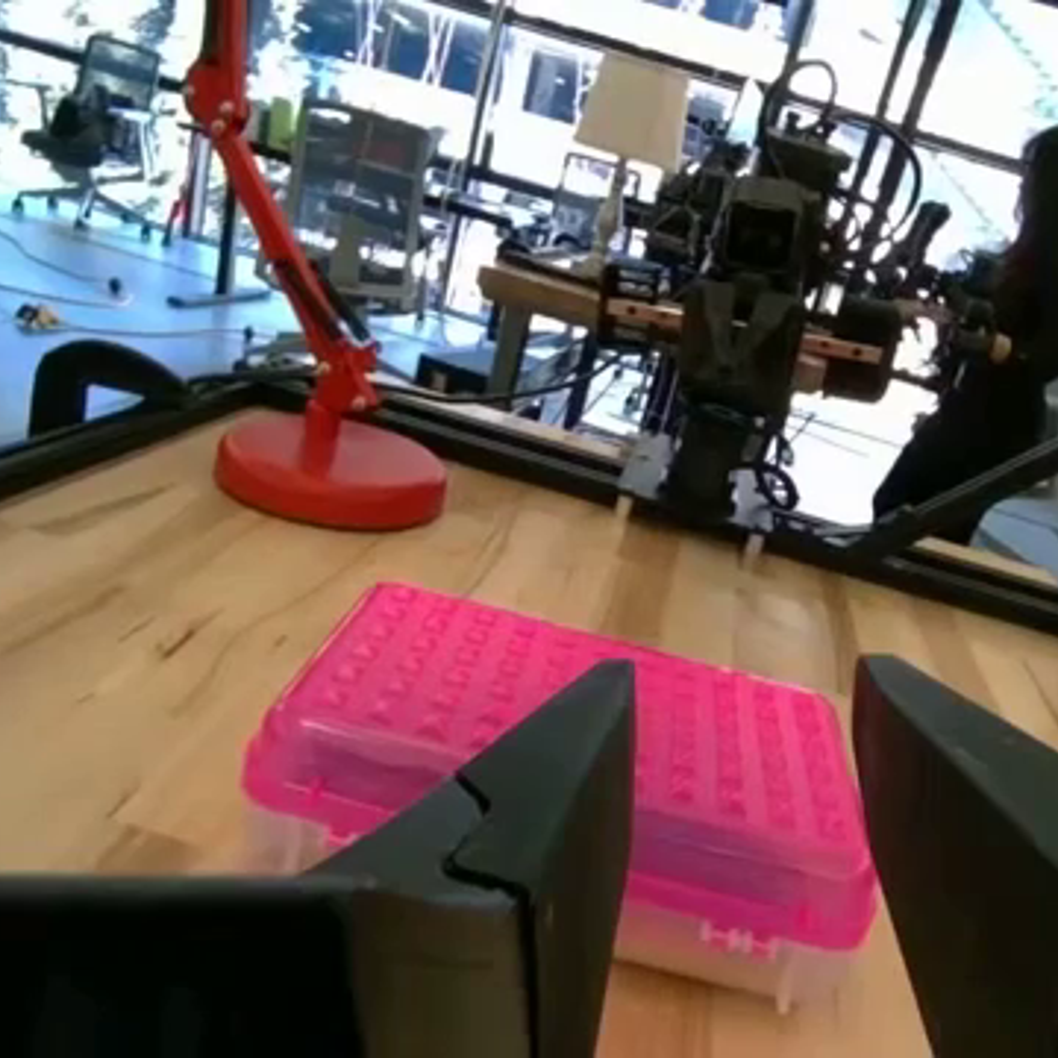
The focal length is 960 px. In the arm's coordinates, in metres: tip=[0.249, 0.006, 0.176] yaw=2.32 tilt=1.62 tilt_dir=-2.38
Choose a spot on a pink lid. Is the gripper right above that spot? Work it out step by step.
Pink lid: at (439, 665)
Going straight down, the gripper lands: below the picture
Offset right in the picture ≈ -0.062 m
Offset up in the picture ≈ 0.219 m
Picture right, in the arm's axes = (cos(yaw), sin(yaw)) = (cos(2.32), sin(2.32)) = (-0.681, 0.732)
Picture up, in the arm's axes = (-sin(yaw), cos(yaw)) = (-0.732, -0.681)
Move = offset right * picture right + offset up * picture up = -0.062 * (-0.681, 0.732) + 0.219 * (-0.732, -0.681) = (-0.118, -0.195) m
Goal = tip + move = (0.249, 0.006) + (-0.118, -0.195) = (0.131, -0.189) m
Distance to move = sqrt((-0.118)^2 + (-0.195)^2) = 0.228 m
Lined up (within 0.02 m)? 0.228 >= 0.02, so no
